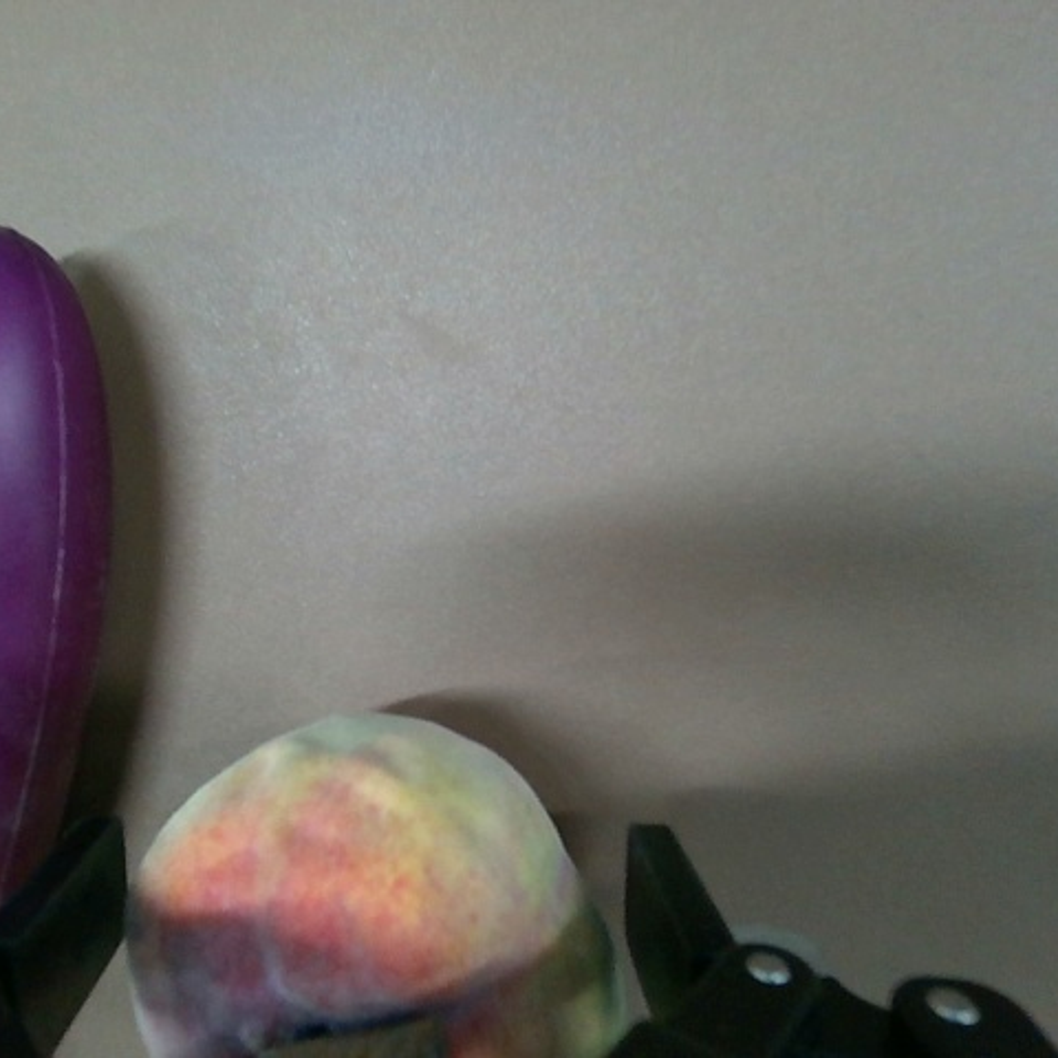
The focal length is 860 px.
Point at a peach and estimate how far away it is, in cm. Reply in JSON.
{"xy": [369, 871], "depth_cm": 11.6}
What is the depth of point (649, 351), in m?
0.156
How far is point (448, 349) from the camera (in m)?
0.163
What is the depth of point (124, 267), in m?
0.176
